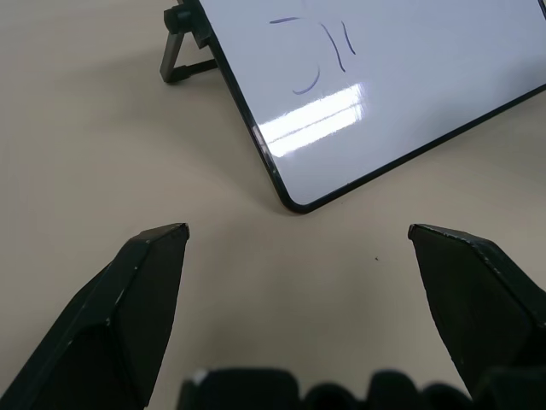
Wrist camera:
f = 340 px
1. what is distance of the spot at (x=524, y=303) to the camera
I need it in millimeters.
60
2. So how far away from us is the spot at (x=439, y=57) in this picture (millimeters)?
238
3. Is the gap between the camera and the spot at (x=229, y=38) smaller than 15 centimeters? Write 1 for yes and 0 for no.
0
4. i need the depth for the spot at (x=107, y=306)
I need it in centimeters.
6.0
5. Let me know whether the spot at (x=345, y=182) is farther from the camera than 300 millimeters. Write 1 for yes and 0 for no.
0
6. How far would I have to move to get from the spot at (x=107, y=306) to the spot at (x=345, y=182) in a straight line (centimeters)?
16.7
